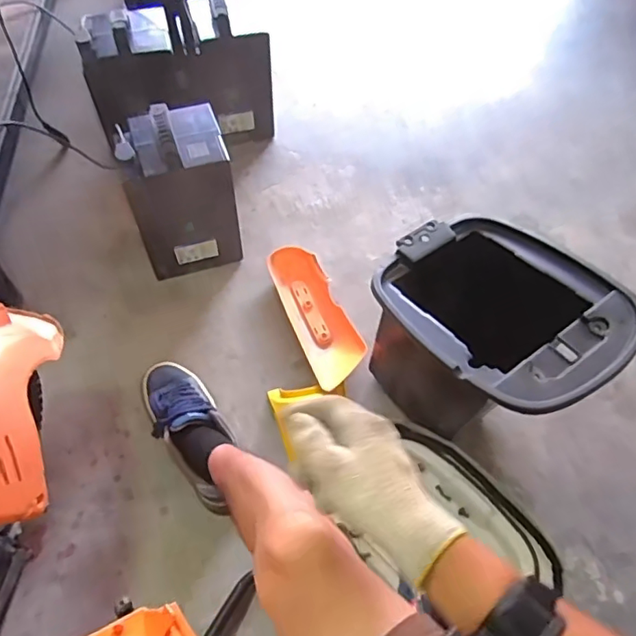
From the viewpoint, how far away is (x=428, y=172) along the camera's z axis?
1.250 metres

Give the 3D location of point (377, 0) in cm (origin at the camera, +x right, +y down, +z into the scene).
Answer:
(19.8, -106.2, 181.8)

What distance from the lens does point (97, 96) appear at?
3.596 feet

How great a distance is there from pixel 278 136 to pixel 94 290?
57.8 centimetres

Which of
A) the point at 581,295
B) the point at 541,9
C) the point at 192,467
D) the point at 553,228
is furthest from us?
the point at 541,9

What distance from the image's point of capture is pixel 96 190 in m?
1.142

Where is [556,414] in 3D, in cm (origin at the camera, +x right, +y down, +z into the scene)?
(42.0, 17.0, 95.2)

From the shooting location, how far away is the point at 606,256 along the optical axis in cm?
116.1

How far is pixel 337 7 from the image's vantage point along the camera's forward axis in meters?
1.814

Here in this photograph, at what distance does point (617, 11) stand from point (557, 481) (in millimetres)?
1453

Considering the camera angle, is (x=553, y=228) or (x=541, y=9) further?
(x=541, y=9)

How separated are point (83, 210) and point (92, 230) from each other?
5.5cm

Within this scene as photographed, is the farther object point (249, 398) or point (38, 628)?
point (249, 398)

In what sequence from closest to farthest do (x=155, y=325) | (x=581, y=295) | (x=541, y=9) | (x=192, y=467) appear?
(x=581, y=295)
(x=192, y=467)
(x=155, y=325)
(x=541, y=9)

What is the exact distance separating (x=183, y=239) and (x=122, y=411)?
32.7 cm

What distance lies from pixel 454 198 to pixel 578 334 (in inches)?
25.44

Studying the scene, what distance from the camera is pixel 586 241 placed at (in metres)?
1.181

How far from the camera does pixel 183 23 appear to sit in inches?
42.12

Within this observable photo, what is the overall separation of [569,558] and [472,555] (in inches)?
22.90

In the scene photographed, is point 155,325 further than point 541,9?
No

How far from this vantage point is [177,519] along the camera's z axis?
2.763ft

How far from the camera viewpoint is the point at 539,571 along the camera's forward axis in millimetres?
735

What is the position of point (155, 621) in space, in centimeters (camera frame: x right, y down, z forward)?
(-17.9, 33.5, 59.7)
